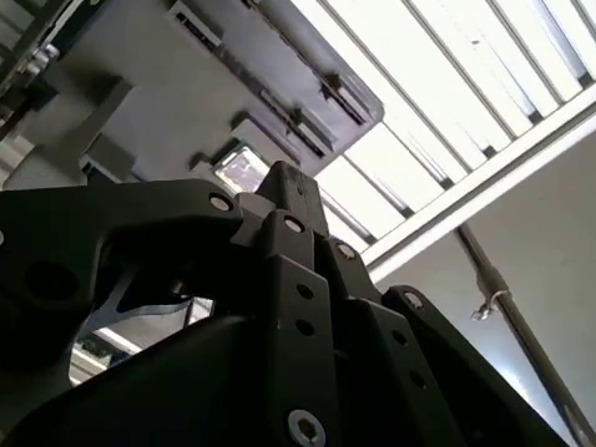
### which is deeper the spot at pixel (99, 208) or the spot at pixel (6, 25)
the spot at pixel (6, 25)

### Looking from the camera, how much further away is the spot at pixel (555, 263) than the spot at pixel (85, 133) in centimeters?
about 81.2 centimeters

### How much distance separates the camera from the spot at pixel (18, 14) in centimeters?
about 31.1 centimeters

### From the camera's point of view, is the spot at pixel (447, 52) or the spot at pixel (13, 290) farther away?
the spot at pixel (447, 52)

